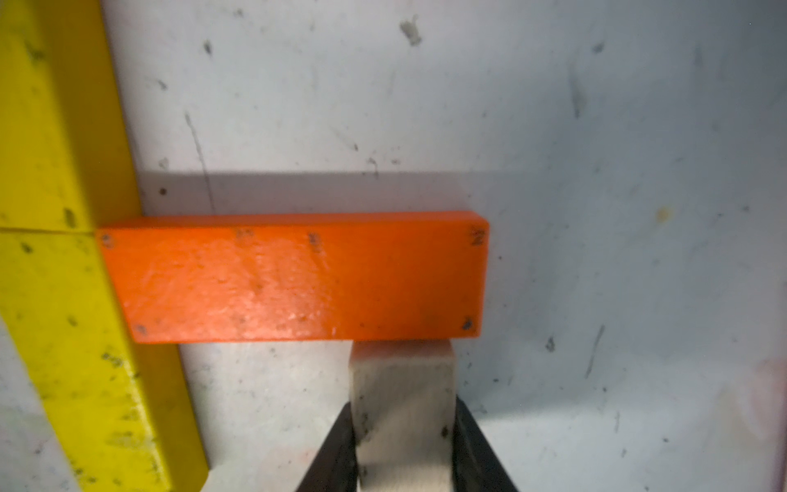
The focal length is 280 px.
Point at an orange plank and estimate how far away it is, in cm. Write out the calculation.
Location: (334, 275)
Endpoints: (112, 281), (485, 274)
Size in the image = sqrt((485 - 112)**2 + (281 - 274)**2) = 373 px
Actual size ~ 8.8 cm
Distance = focal length * actual size / size in the image = 280 * 8.8 / 373 = 6.6 cm
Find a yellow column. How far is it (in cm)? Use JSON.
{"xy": [110, 385], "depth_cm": 7.4}
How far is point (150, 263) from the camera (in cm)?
6.4
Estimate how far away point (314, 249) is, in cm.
6.4
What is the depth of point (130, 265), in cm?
6.4
